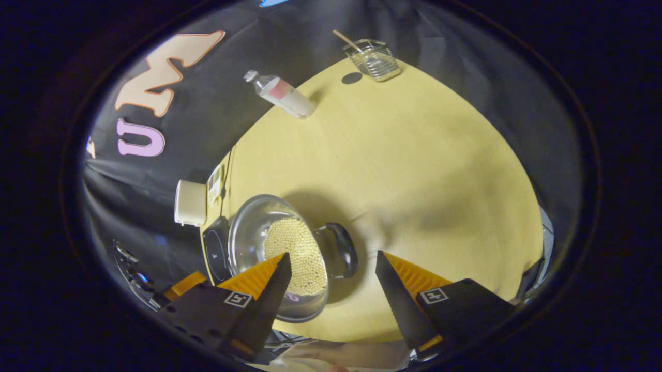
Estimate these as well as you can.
How much distance lies between pixel 253,77 and the bottle @ 281,94, point to point, in metres? Roughly is fine.
About 0.08 m.
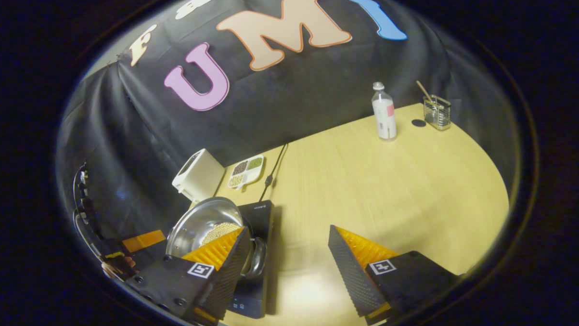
How much distance lies between pixel 379,105 and the table @ 388,183, point to point, in metres? Roughly is fine.
About 0.24 m.
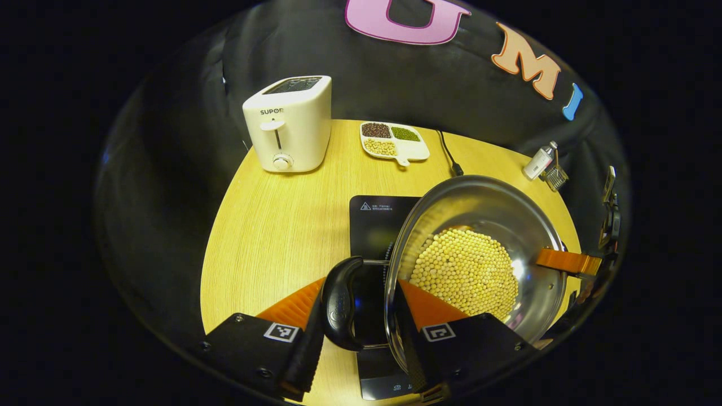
How much distance lies between the white two-slot toaster @ 289,125 and the flat black induction cooktop @ 375,225, point to point, in metres? Roughly is fine.
About 0.20 m.
